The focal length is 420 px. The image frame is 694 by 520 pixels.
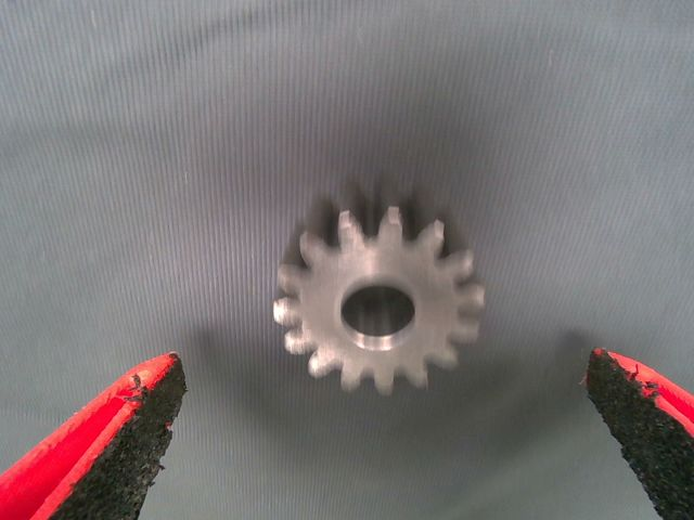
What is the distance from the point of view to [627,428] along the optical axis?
8.3 cm

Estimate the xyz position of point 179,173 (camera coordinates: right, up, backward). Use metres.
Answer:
(-0.038, 0.021, -0.094)

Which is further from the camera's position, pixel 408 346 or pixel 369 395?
pixel 369 395

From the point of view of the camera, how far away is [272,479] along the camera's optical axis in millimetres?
146

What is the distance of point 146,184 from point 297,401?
0.244 ft

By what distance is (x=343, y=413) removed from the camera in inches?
5.10

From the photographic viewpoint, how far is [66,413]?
13.0 centimetres

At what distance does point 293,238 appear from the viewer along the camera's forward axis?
101mm

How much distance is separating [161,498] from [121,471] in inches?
3.94

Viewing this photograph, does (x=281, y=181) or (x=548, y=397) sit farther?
(x=548, y=397)

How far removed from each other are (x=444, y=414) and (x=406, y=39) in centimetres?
10.4

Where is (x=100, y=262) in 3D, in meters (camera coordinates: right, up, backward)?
(-0.063, 0.001, -0.105)

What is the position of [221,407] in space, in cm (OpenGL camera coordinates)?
(-4.0, -4.3, -12.9)

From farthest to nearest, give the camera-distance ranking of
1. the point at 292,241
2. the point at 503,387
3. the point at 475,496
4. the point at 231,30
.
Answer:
the point at 475,496, the point at 503,387, the point at 292,241, the point at 231,30

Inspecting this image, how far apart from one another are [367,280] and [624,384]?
0.056m

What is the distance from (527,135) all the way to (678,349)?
0.259 ft

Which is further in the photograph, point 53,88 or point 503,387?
point 503,387

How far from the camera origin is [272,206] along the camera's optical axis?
9.7cm

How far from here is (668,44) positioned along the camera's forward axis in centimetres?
8.0

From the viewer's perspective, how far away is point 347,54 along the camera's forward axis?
8.2 cm

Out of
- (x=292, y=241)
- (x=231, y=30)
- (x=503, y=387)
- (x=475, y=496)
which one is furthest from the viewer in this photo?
(x=475, y=496)

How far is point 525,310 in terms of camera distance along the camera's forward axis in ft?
0.361

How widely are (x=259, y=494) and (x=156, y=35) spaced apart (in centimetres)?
14.5
